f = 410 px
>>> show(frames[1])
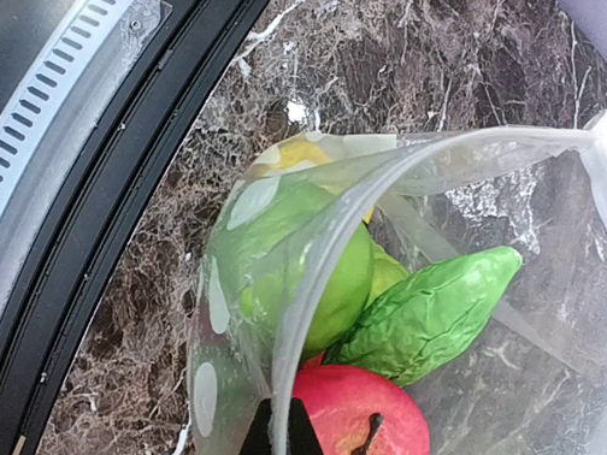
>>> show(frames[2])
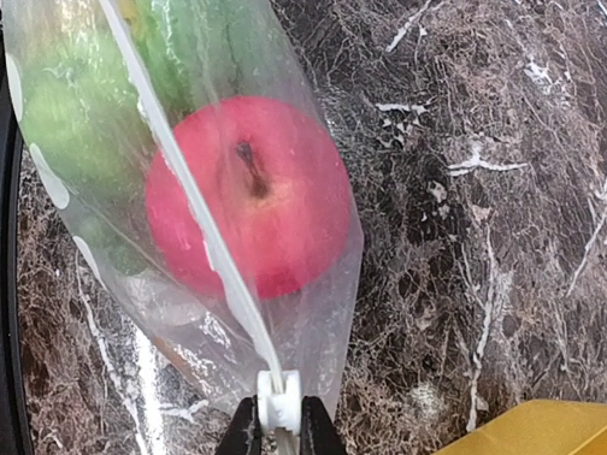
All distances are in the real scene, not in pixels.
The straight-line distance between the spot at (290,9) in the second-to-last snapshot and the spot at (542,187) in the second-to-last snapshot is 0.34m.
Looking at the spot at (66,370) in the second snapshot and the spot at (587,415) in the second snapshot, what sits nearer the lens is the spot at (587,415) in the second snapshot.
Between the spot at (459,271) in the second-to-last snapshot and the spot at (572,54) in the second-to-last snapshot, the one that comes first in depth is the spot at (459,271) in the second-to-last snapshot.
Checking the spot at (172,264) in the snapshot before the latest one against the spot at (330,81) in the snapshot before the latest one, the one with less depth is the spot at (172,264) in the snapshot before the latest one.
